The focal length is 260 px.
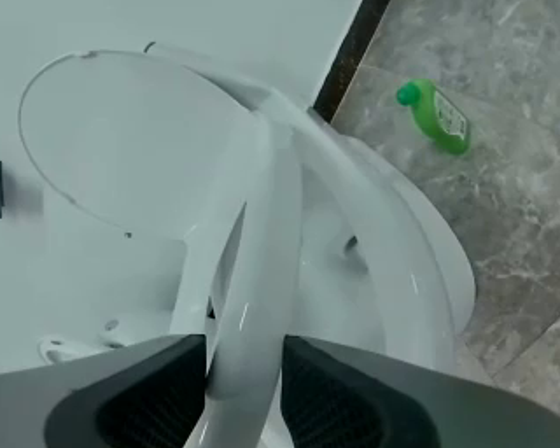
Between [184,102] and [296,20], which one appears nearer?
[184,102]

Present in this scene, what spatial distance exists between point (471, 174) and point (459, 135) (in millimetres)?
82

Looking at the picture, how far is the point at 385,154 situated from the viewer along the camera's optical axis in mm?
672

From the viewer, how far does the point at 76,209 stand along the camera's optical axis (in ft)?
2.34

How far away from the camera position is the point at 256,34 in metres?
0.62

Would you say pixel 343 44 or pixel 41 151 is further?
pixel 343 44

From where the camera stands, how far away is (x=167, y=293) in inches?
43.16

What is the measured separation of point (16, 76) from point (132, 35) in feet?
1.11

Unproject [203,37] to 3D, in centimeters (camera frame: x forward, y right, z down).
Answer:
(57.8, -18.6, -48.8)

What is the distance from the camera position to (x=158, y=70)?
1.126 feet

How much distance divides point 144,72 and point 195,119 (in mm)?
112

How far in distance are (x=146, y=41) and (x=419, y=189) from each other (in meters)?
0.76

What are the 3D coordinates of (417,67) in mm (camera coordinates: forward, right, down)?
(594, 365, -394)

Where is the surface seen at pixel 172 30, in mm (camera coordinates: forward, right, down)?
(538, -259, -493)

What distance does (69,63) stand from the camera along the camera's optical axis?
30.5 centimetres

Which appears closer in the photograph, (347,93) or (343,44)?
(343,44)

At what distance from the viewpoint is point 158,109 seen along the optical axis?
0.38 m

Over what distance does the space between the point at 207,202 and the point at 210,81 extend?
213mm

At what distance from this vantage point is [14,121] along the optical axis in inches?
19.12

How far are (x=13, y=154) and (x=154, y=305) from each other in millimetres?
854

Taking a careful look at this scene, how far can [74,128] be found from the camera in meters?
0.37
